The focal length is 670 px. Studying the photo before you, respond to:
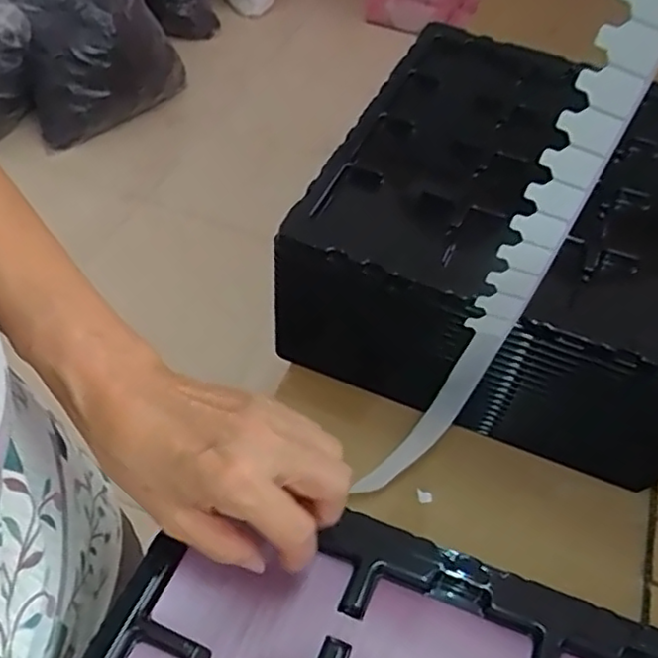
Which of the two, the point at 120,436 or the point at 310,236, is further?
the point at 310,236

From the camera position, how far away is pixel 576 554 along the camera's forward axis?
48.1 centimetres

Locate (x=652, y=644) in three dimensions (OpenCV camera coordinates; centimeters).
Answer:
(17.3, 16.9, 34.3)

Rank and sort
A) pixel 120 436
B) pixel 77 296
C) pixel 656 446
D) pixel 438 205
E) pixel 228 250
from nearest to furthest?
pixel 120 436 → pixel 77 296 → pixel 656 446 → pixel 438 205 → pixel 228 250

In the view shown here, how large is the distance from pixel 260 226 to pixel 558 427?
1785 mm

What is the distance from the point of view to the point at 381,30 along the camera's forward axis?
2.341 m

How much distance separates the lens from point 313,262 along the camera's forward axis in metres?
0.494

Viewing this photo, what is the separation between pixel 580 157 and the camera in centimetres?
33.1

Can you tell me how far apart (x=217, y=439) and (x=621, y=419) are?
31.3 centimetres

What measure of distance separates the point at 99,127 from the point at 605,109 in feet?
5.794

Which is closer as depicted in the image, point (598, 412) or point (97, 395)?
point (97, 395)

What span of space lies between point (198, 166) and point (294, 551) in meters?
2.094

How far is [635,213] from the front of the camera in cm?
54.1

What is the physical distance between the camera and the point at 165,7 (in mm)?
2162

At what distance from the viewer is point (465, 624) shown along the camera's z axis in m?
0.359

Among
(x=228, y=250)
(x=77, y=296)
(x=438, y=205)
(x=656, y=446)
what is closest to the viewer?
(x=77, y=296)

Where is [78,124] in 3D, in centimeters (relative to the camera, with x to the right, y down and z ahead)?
(-67.0, -54.6, 184.6)

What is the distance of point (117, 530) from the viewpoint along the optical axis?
1.584 feet

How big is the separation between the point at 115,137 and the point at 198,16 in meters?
0.483

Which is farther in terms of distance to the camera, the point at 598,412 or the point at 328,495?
the point at 598,412

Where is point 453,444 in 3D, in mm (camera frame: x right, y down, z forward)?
(99, 92, 525)

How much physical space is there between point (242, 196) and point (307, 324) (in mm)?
1763

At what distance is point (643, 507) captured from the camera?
0.508m
